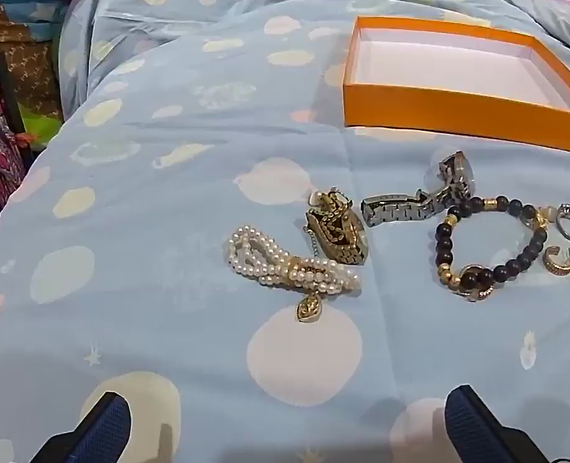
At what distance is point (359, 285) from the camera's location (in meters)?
0.167

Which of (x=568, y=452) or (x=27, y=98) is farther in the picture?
(x=27, y=98)

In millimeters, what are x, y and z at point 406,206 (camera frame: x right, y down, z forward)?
(62, -14, 192)

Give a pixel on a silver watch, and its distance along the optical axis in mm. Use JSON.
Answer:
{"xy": [422, 195], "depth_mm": 196}

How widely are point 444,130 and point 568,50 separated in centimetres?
31.0

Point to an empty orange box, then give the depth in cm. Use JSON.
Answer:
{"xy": [472, 114], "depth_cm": 22.7}

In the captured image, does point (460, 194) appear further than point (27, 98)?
No

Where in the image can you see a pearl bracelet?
[291,267]

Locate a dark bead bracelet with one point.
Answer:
(485, 251)

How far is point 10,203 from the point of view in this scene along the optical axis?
10.73 inches

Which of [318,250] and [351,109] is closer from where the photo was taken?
[318,250]

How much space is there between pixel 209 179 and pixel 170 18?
0.465m

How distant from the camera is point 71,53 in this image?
21.49 inches

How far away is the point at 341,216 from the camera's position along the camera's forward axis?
7.32 inches

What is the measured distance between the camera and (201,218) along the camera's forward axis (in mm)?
214

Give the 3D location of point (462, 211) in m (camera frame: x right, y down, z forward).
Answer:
(0.093, -0.013, 0.187)

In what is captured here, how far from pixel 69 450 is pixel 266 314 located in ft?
0.344

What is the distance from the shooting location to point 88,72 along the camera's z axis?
0.544 meters

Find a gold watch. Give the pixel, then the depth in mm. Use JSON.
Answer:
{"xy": [338, 229], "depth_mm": 181}

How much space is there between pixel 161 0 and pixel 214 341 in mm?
599

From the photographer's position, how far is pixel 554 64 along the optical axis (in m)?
0.286

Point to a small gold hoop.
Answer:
(560,262)

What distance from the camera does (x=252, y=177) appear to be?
0.233 meters
